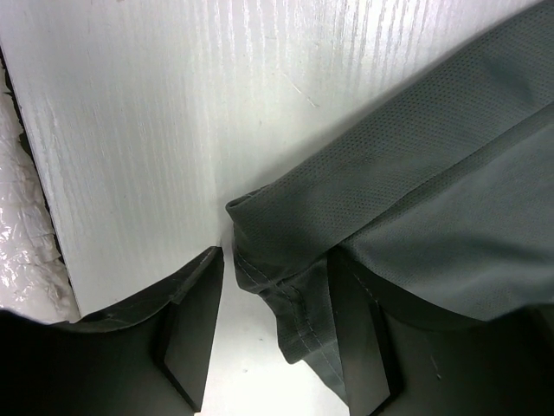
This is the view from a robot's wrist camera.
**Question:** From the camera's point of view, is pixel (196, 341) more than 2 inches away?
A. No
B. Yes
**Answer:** B. Yes

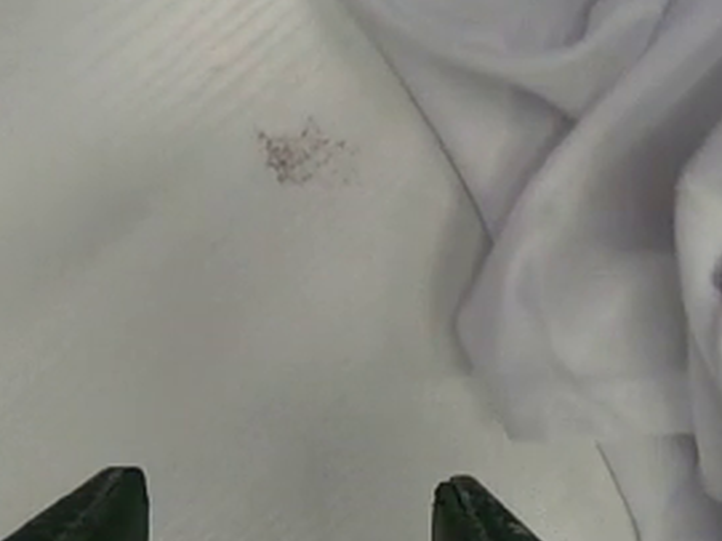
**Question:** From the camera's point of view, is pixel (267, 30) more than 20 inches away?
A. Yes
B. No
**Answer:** B. No

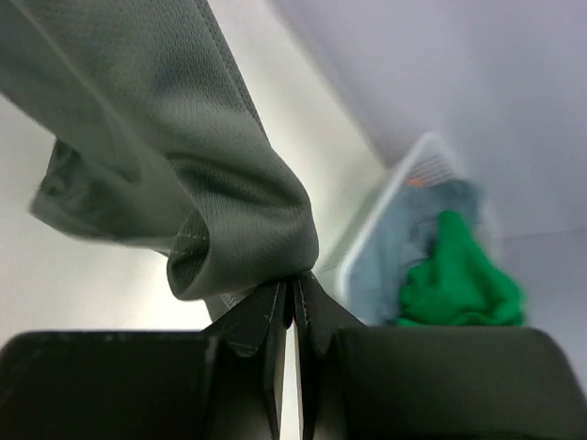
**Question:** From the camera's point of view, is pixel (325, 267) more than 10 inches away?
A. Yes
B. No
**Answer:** A. Yes

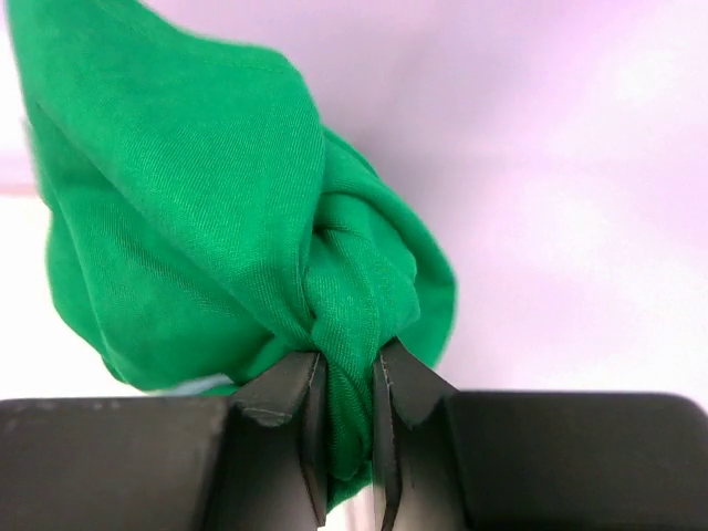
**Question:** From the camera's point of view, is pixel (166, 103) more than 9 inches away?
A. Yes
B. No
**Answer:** B. No

